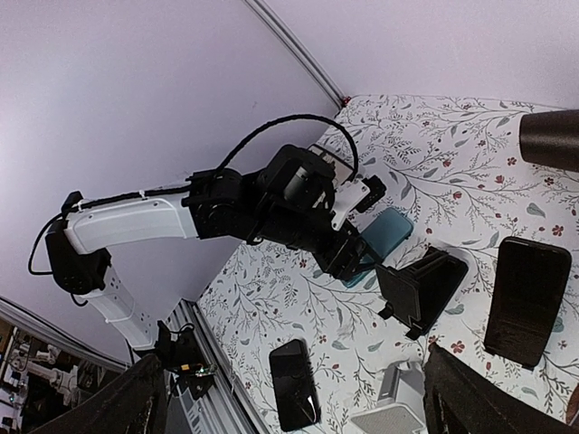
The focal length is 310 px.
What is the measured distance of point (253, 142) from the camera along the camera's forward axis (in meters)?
0.79

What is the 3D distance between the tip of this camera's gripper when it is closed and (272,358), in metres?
0.44

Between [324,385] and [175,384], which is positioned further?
[175,384]

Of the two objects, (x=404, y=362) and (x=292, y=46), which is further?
(x=292, y=46)

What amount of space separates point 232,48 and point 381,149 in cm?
44.0

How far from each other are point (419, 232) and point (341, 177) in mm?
226

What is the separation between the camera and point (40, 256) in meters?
0.58

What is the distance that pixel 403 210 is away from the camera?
496mm

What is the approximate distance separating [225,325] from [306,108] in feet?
1.98

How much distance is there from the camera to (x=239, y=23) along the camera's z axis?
0.67m

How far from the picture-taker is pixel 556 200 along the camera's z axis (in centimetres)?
31.2

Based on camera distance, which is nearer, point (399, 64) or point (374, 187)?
point (374, 187)

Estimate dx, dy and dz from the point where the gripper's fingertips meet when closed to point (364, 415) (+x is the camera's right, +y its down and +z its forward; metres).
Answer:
(0.071, 0.146, 0.162)

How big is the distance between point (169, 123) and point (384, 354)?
0.65 m

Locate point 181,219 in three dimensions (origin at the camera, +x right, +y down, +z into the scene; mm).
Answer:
(-127, 5, 344)

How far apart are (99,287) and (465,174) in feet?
1.97

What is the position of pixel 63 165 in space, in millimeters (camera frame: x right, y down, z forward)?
(-521, -116, 569)

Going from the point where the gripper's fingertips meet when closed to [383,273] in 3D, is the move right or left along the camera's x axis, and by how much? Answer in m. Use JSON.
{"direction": "right", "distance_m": 0.108}

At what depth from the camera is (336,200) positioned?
0.42 metres

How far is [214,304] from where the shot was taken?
69.7cm

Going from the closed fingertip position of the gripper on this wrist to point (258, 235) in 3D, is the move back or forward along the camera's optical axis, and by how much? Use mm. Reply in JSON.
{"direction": "forward", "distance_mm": 282}

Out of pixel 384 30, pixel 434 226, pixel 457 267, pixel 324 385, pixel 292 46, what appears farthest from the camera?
pixel 292 46

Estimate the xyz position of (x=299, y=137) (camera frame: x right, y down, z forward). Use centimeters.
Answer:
(2.5, -21.7, 84.8)

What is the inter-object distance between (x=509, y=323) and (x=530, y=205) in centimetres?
19.3

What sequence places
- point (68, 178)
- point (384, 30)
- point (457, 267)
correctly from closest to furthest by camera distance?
1. point (457, 267)
2. point (384, 30)
3. point (68, 178)

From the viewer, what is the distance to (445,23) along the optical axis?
16.03 inches

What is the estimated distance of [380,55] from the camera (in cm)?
59.7
